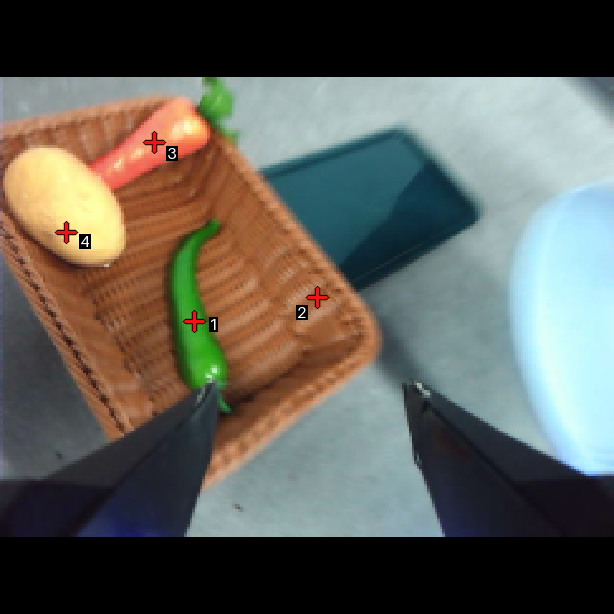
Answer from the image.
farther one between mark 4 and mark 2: Mark 2
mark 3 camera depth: 350 millimeters
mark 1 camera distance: 313 millimeters
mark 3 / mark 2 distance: 180 millimeters
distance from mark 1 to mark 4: 101 millimeters
